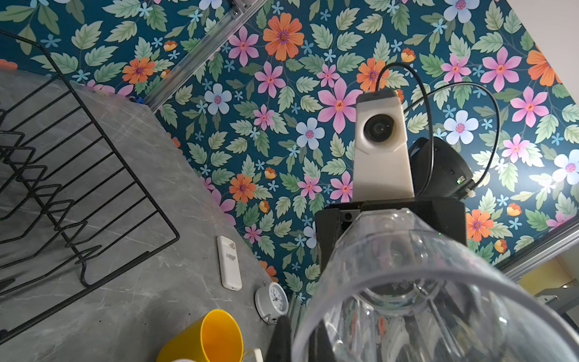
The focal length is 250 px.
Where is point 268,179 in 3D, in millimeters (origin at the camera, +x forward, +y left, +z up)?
(801, 66, 1)

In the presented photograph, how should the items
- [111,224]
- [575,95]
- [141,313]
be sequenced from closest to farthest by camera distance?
[141,313] < [111,224] < [575,95]

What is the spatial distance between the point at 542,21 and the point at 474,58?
0.172 m

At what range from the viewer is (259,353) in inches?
15.06

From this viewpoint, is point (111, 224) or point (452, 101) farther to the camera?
point (452, 101)

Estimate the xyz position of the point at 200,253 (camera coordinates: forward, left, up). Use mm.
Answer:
(574, 200, -154)

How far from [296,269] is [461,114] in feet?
2.151

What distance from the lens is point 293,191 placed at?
2.594 feet

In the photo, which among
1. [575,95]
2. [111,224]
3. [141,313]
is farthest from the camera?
[575,95]

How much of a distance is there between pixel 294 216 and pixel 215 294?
1.111 ft

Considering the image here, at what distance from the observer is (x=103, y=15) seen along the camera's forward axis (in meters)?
0.523

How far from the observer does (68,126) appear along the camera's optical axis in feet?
1.611

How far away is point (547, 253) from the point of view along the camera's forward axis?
0.651 meters

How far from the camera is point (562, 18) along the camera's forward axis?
1.990 feet

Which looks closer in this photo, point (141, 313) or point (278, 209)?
point (141, 313)

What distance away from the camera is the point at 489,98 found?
65.7 centimetres

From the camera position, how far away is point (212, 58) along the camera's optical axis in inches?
30.93

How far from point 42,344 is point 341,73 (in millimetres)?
762

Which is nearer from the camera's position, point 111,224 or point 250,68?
point 111,224

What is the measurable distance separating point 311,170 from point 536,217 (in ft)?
2.140

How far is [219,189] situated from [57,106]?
0.425 metres

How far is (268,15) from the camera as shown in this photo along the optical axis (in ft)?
2.444

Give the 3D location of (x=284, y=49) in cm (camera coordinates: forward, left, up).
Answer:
(74.6, 1.3, 36.1)
